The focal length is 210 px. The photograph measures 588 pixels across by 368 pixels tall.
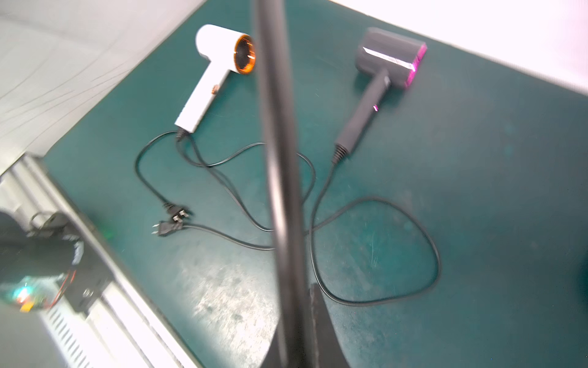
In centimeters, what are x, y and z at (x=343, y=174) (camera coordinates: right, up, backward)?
(7.9, 0.8, -38.5)

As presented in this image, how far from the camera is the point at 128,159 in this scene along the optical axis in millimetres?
458

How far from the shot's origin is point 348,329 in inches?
11.90

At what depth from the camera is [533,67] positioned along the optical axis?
41.3 centimetres

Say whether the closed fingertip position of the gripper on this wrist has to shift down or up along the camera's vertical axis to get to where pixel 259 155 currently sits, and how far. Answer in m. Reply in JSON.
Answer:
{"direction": "up", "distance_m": 0.097}

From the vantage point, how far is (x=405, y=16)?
0.495 meters

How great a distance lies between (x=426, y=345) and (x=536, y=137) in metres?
0.385

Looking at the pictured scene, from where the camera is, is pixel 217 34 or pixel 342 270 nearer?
pixel 342 270

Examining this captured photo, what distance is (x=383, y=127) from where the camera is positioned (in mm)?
409

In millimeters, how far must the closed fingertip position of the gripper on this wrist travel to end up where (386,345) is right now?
284

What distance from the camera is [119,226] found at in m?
0.405

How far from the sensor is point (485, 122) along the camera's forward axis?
1.275 ft

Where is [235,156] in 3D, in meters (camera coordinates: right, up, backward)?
(-0.134, 0.043, -0.426)

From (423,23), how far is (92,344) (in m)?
0.873

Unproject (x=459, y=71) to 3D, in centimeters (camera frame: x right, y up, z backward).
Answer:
(33.3, 21.0, -43.4)

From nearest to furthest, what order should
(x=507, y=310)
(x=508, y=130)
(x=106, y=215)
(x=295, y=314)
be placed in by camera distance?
(x=295, y=314), (x=507, y=310), (x=508, y=130), (x=106, y=215)

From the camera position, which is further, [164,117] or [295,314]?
[164,117]

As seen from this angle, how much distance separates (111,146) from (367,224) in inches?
23.00

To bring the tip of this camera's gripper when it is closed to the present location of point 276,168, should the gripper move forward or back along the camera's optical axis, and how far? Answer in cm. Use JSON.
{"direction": "back", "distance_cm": 4.2}

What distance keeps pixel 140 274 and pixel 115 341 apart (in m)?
0.094

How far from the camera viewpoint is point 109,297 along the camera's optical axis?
0.360 m

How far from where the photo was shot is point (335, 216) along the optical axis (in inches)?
14.14

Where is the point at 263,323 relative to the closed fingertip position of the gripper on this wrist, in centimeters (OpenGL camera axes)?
(-5.8, -15.7, -22.3)

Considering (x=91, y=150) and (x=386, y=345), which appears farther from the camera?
(x=91, y=150)

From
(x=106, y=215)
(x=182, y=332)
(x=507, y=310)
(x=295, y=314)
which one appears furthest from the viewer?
(x=106, y=215)

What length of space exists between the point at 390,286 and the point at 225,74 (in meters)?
0.511

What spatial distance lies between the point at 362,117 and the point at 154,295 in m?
0.469
